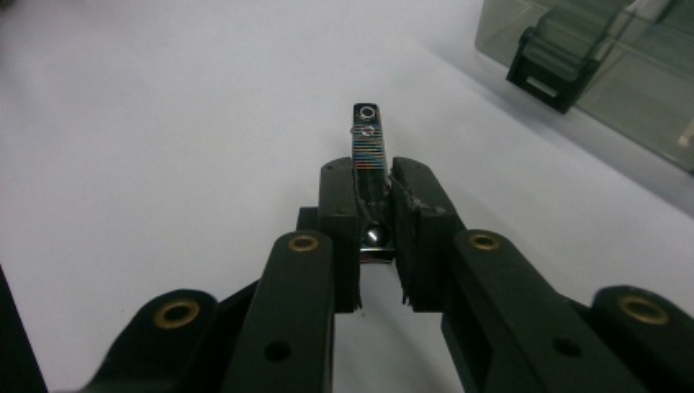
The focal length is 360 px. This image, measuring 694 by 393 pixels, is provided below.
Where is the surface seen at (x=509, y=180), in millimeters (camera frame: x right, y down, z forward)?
(59, -5, 128)

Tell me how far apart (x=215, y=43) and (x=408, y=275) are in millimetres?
159

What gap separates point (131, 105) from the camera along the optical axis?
6.67 inches

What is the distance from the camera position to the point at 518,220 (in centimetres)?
12.1

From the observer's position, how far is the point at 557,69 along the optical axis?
0.122 metres

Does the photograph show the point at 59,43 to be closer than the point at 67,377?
No

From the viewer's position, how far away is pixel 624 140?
12.9 cm

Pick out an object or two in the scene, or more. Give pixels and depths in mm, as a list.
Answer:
- box wall [622, 74]: 113 mm
- latch [550, 69]: 123 mm
- small metal strip [369, 138]: 118 mm

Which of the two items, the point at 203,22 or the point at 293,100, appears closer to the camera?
the point at 293,100

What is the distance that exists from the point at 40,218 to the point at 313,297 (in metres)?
0.150

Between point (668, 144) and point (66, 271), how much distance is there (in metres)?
0.221

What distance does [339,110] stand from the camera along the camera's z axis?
0.152 meters

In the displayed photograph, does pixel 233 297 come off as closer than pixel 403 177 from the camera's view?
Yes

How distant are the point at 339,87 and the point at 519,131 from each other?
0.077 meters

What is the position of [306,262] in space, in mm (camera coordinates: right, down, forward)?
(-8, 13, 69)

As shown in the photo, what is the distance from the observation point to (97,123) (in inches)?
6.57

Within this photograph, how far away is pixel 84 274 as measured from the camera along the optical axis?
5.24 inches

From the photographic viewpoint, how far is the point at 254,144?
15.0 centimetres
